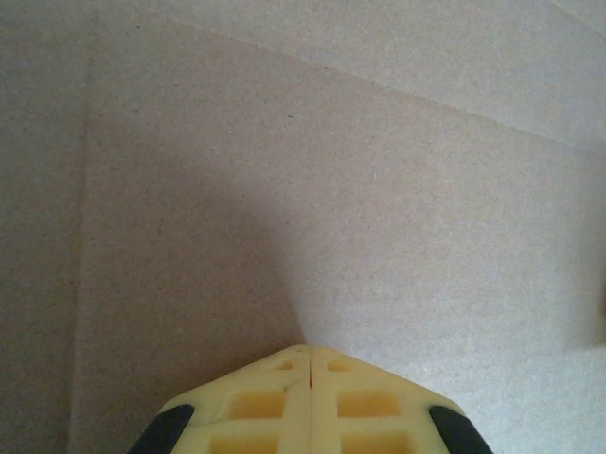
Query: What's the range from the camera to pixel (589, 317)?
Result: 171 mm from the camera.
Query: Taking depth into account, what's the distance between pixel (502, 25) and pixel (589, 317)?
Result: Just about 134 mm.
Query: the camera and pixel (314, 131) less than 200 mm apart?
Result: yes
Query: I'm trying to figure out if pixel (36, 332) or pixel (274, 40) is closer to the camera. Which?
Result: Pretty sure it's pixel (36, 332).
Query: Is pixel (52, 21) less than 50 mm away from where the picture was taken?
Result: no
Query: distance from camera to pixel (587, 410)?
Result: The depth is 172 mm.
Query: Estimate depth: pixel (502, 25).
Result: 133 mm or so.
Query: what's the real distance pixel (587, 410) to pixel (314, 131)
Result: Roughly 185 mm.
